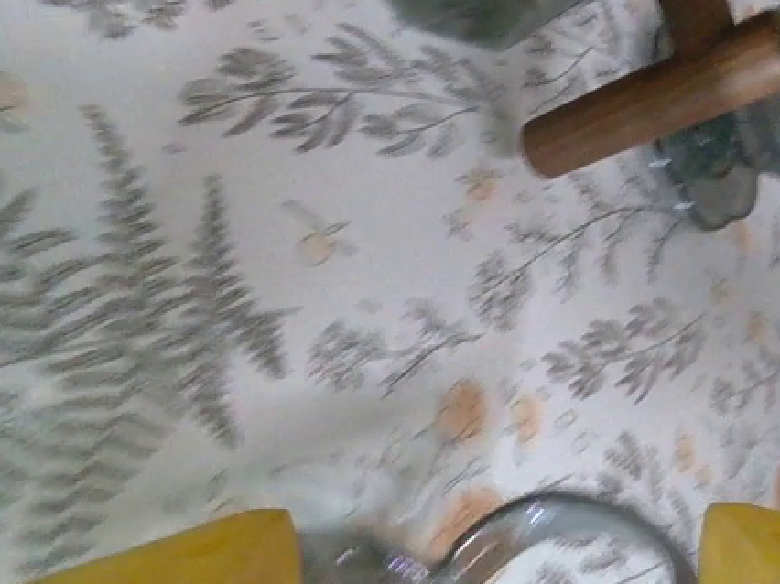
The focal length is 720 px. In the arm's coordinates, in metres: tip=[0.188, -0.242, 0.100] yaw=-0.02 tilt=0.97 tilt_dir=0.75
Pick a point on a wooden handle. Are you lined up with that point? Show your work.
Wooden handle: pixel (755, 61)
Spot straight below the gripper: (205, 487)
Offset right in the picture: about 0.087 m
Offset up in the picture: about 0.096 m
Picture right, in the arm's axes = (cos(yaw), sin(yaw)) = (cos(-0.02), sin(-0.02)) = (1.000, -0.020)
Picture up, in the arm's axes = (-sin(yaw), cos(yaw)) = (0.020, 1.000)
Move = offset right * picture right + offset up * picture up = 0.087 * (1.000, -0.020) + 0.096 * (0.020, 1.000) = (0.089, 0.094) m
Target = tip + move = (0.188, -0.242) + (0.089, 0.094) = (0.277, -0.148) m
Length of the move = sqrt(0.089^2 + 0.094^2) = 0.129 m
Lined up (within 0.02 m)? 0.129 >= 0.02, so no
